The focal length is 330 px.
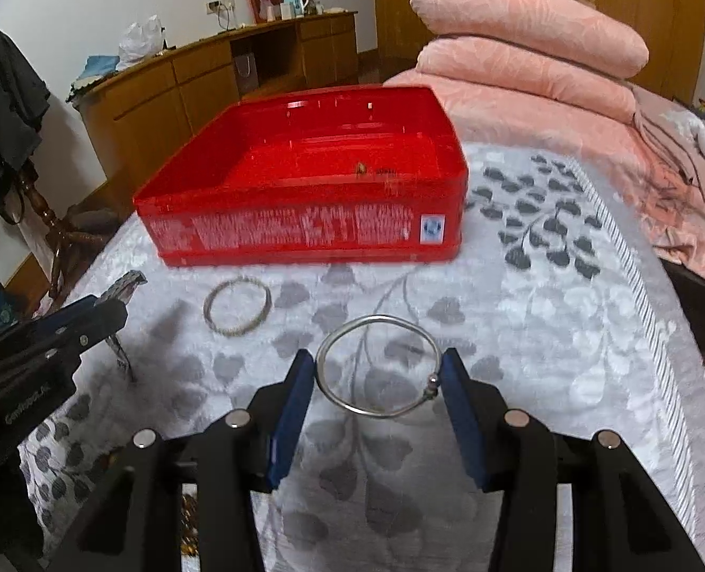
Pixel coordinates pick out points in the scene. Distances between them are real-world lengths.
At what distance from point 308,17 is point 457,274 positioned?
2.33 meters

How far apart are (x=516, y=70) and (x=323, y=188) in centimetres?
76.9

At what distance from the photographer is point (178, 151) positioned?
258mm

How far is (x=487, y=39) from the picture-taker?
0.60 metres

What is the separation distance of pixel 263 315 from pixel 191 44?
1686 mm

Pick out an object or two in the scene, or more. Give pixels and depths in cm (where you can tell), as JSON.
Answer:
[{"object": "thin silver bangle", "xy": [377, 367]}, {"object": "bed", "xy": [562, 334], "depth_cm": 16.9}]

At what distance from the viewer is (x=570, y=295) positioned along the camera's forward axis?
7.34 inches

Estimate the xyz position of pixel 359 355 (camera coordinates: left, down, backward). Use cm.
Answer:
(-0.4, 3.9, -18.1)

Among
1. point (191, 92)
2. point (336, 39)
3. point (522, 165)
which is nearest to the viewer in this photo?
point (522, 165)

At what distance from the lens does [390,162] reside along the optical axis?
32.7cm

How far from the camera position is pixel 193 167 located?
0.28 metres

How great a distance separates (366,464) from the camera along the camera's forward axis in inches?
5.48

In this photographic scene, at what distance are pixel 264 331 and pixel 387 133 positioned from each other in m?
0.29

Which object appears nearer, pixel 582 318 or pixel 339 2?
pixel 582 318

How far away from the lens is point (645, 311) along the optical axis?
165 millimetres

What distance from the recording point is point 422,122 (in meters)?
0.35

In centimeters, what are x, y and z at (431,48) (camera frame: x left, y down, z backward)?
(-20.4, -65.9, -70.7)

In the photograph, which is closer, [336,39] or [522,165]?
[522,165]
